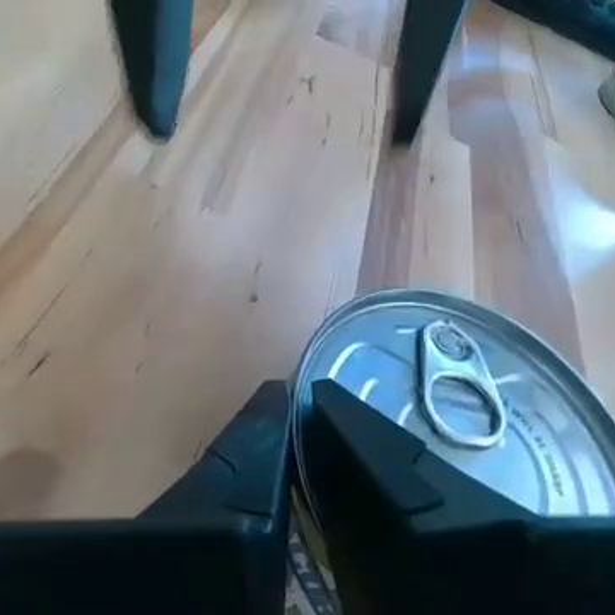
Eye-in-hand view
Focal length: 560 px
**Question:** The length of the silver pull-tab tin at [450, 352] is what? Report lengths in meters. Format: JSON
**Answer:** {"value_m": 0.029}

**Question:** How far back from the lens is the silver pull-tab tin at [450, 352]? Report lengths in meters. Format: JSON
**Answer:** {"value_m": 0.126}

